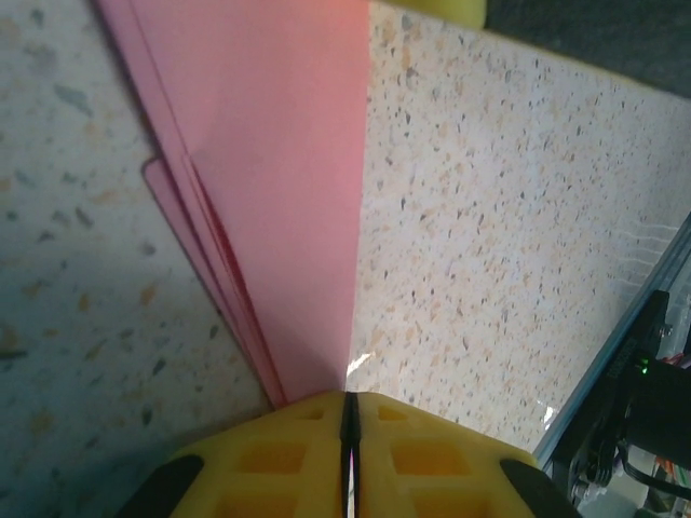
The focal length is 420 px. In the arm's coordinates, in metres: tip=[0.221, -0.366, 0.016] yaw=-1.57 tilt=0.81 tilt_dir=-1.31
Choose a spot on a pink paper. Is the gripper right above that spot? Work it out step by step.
Pink paper: at (292, 162)
Spot straight below the gripper: (334, 401)
Gap right in the image ~ -0.011 m
Gap up in the image ~ 0.054 m
Image right, in the arm's axes = (cos(yaw), sin(yaw)) = (cos(-1.57), sin(-1.57)) = (0.001, -1.000)
Image up, in the arm's axes = (-sin(yaw), cos(yaw)) = (1.000, 0.001)
Move = gap right * image right + gap up * image up = -0.011 * (0.001, -1.000) + 0.054 * (1.000, 0.001) = (0.054, 0.011) m
New position = tip + move = (0.221, -0.366) + (0.054, 0.011) = (0.275, -0.355) m
Distance to move = sqrt(0.054**2 + 0.011**2) = 0.055 m
Lined up (within 0.02 m)? 0.055 >= 0.02, so no
